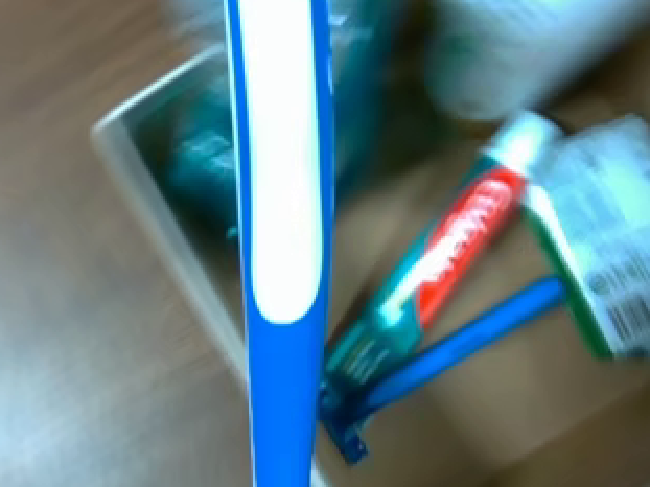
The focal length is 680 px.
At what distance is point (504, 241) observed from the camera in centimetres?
30.3

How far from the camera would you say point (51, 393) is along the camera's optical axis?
0.991 feet

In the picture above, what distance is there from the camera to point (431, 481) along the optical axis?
11.47 inches

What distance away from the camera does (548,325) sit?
11.73 inches

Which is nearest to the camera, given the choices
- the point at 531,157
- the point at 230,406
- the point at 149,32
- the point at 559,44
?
the point at 559,44

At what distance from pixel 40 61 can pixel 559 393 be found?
283 millimetres

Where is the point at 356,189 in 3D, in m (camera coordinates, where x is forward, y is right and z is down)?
(0.309, 0.014, -0.024)

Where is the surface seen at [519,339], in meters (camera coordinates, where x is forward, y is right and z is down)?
(0.298, 0.084, 0.042)

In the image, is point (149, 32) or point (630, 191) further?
point (149, 32)

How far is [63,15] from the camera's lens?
327 millimetres

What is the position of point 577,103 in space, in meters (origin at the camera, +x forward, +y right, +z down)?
(0.310, 0.111, -0.061)

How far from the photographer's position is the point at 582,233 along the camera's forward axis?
0.909 feet

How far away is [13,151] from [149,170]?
0.142 metres

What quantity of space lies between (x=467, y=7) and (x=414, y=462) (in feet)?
0.606

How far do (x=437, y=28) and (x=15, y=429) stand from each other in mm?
249

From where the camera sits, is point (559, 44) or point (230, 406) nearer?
point (559, 44)

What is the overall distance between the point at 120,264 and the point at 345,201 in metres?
0.107

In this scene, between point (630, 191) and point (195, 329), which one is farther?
point (195, 329)

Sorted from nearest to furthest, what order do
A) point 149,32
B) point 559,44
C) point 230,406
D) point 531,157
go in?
1. point 559,44
2. point 531,157
3. point 230,406
4. point 149,32

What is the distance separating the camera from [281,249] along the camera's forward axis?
67 mm

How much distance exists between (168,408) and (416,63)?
189 mm

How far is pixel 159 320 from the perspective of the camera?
0.305m

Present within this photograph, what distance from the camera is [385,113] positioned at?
31.2 centimetres
